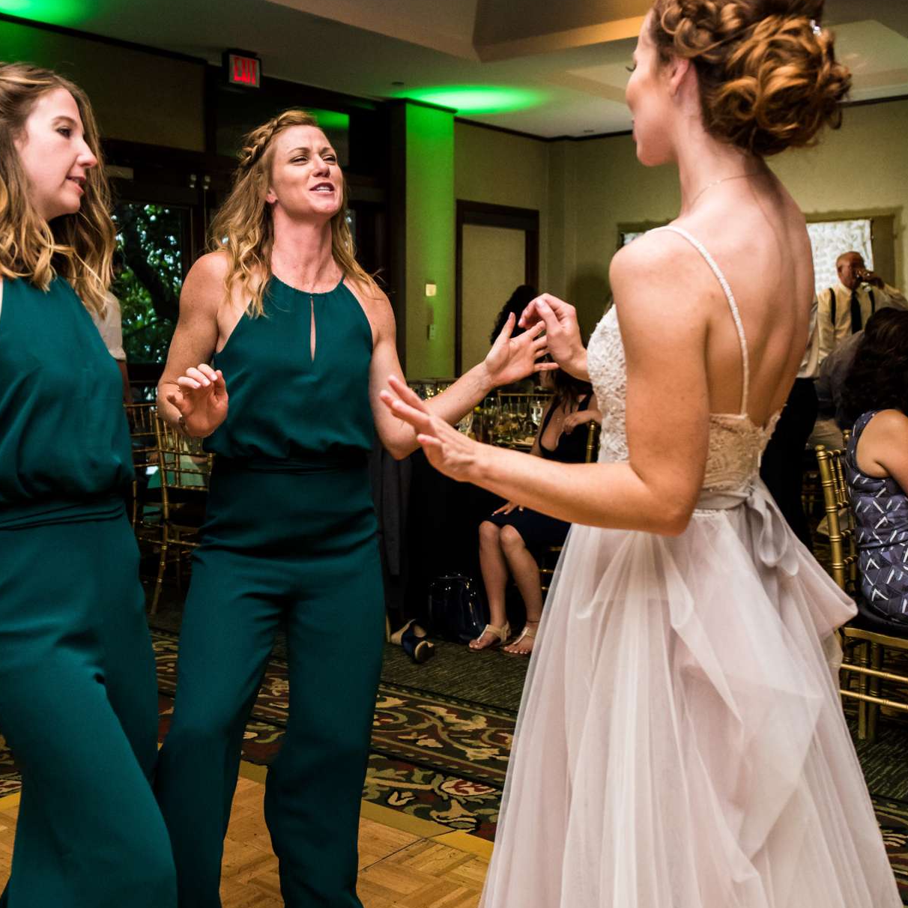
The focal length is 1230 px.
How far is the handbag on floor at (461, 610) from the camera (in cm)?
523.4
